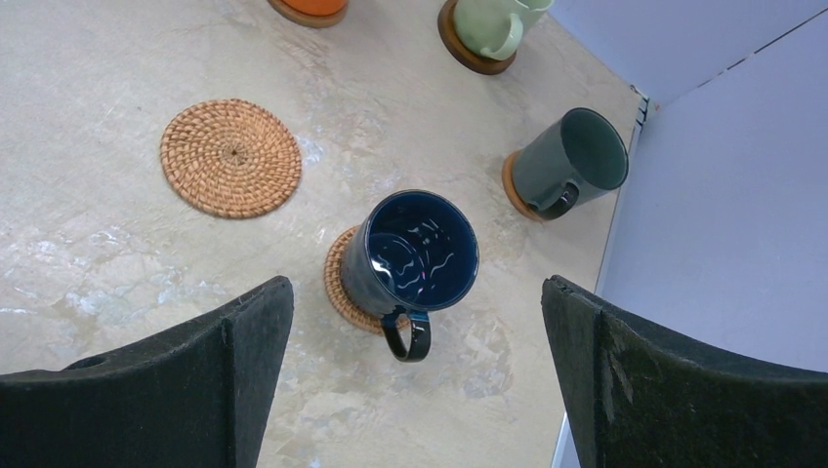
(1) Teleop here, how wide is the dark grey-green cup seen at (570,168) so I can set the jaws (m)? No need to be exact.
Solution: 0.08
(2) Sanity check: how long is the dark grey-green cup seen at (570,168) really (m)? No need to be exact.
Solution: 0.12
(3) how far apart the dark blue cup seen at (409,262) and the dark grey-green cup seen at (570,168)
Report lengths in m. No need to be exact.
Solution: 0.17
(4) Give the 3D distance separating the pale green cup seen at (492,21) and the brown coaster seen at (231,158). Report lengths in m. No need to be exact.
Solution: 0.31
